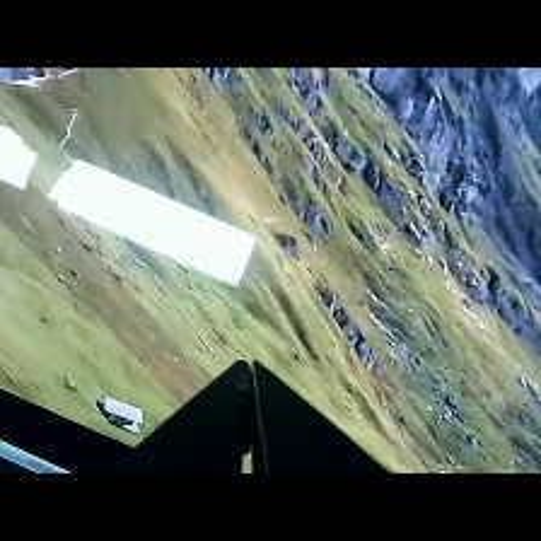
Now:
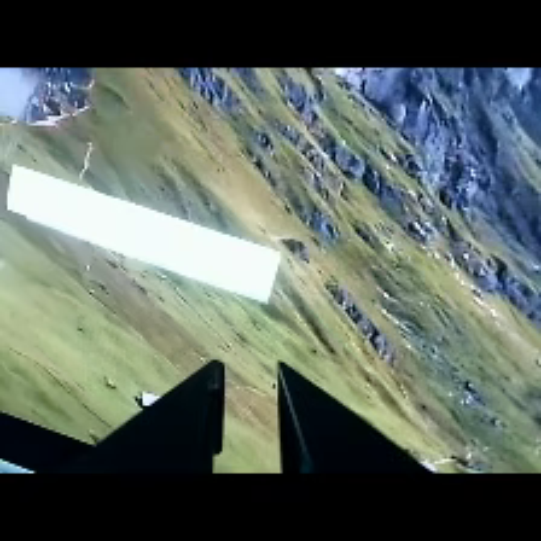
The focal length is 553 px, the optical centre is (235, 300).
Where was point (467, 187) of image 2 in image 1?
[467, 191]
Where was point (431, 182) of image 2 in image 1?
[431, 183]
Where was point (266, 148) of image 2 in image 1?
[266, 132]
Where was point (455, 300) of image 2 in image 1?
[444, 309]
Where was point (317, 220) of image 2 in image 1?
[311, 214]
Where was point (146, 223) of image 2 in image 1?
[129, 201]
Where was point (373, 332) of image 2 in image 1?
[358, 337]
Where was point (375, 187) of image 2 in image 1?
[375, 183]
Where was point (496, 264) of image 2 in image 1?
[488, 274]
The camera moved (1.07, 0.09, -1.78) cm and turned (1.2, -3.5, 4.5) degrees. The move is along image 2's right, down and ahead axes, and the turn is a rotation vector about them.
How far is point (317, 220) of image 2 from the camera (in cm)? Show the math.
In image 1: (311, 214)
Lens distortion: small
With the camera's turn undone = (311, 214) rotated by (-1.2, 3.5, -4.5) degrees = (339, 218)
Disparity in x = 339 − 317 = 22 px
Pixels from centre = 339 − 235 = 104 px
Depth = (focal length × move right − pixels from centre × move ahead) / disparity = (553 × 1.07 − 104 × (-1.78)) / 22 = (591.71 − (-185.12)) / 22 = 776.83 / 22 = 35.3 cm
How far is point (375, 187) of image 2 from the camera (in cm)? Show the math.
In image 1: (375, 183)
Lens distortion: small
With the camera's turn undone = (375, 183) rotated by (-1.2, 3.5, -4.5) degrees = (401, 181)
Disparity in x = 401 − 375 = 26 px
Pixels from centre = 401 − 235 = 166 px
Depth = (focal length × move right − pixels from centre × move ahead) / disparity = (553 × 1.07 − 166 × (-1.78)) / 26 = (591.71 − (-295.48)) / 26 = 887.19 / 26 = 34.1 cm
